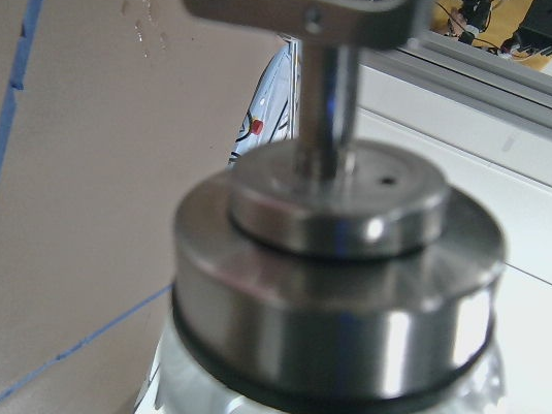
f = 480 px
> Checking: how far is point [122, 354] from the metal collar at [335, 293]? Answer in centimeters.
53.1
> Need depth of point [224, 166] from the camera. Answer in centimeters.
66.3
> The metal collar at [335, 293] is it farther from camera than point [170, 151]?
no
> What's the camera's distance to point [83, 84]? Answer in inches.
12.4
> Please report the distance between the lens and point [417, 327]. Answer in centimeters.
17.1
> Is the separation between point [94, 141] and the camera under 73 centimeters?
yes
